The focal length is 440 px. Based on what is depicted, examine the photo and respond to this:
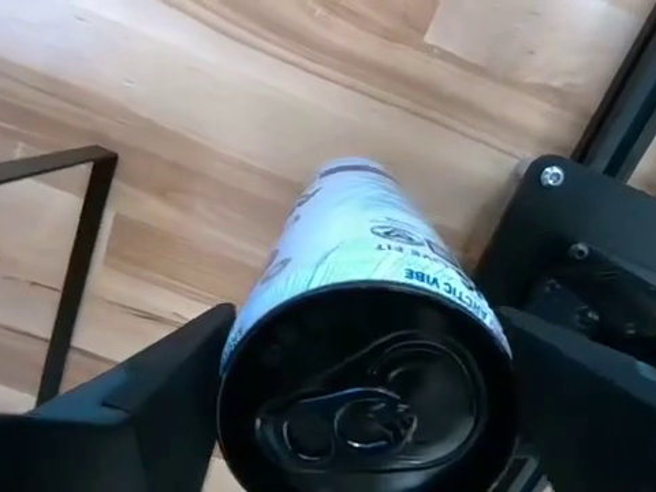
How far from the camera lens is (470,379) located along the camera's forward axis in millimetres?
84

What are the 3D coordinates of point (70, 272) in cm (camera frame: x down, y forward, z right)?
(1.5, 24.6, -14.3)

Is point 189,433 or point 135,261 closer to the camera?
point 189,433

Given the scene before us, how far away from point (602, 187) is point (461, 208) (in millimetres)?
64

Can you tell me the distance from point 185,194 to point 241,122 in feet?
0.157

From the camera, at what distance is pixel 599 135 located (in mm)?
204

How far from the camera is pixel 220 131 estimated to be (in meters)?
0.221

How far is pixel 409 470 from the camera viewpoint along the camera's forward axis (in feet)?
0.289

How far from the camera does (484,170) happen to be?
22.4 centimetres

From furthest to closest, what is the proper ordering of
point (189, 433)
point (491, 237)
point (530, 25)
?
point (491, 237)
point (530, 25)
point (189, 433)

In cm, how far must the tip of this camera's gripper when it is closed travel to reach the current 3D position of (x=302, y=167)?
13.2

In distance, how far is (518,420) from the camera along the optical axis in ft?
0.282

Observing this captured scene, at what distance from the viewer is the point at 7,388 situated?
273mm

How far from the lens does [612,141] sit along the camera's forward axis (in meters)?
0.200

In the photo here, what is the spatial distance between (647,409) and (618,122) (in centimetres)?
18.0

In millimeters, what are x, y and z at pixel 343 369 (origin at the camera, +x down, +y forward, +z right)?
(23, 84, 3)

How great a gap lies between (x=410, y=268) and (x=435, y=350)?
0.053 feet

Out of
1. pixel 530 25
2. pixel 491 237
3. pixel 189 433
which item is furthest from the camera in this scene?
pixel 491 237

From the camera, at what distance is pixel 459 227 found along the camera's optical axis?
0.232 meters

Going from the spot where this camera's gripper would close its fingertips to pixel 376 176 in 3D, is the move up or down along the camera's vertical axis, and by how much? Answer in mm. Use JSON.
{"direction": "up", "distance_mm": 49}

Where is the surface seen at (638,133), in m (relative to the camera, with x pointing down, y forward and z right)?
(-0.051, 0.198, 0.142)

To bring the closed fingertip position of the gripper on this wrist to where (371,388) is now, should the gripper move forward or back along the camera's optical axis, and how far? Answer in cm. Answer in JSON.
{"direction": "back", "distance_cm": 2.5}

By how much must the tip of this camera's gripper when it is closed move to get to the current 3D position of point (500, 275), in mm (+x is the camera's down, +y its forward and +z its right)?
(-4, 100, 70)

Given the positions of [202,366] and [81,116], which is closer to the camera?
[202,366]

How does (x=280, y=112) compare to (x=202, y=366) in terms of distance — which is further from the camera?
(x=280, y=112)

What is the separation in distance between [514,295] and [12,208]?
0.261m

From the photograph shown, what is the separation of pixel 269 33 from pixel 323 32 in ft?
0.081
